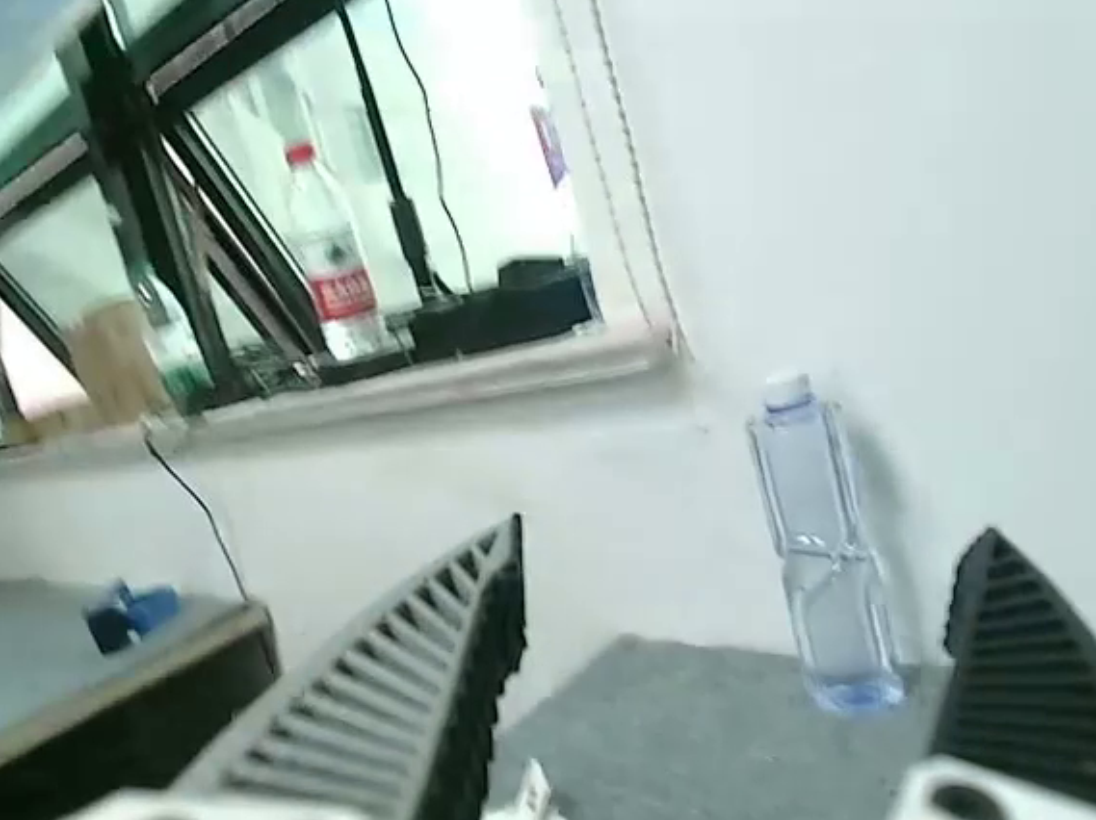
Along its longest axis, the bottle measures 21.5cm.
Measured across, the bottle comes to 5.6cm.
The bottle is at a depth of 54.5cm.
